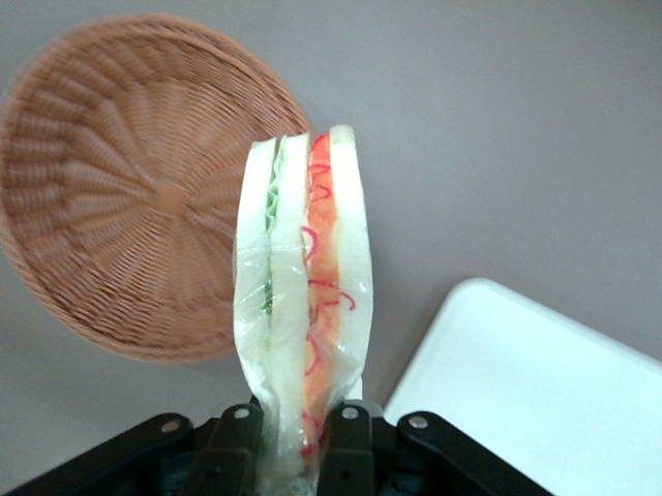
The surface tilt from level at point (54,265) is 55 degrees.
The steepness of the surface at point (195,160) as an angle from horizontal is 1 degree.
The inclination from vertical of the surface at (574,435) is 88 degrees.
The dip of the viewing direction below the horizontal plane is 81 degrees.
